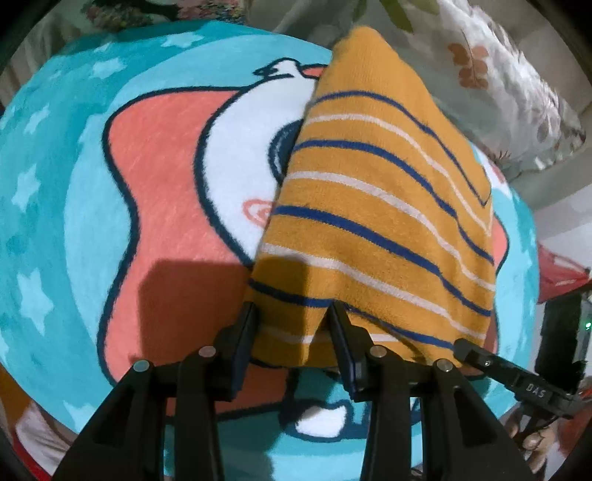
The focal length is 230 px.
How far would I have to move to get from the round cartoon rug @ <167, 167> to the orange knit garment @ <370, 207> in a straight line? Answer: 14.0 centimeters
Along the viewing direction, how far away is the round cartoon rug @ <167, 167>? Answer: 14.0 centimeters
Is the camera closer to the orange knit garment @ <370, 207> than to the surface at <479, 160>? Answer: Yes
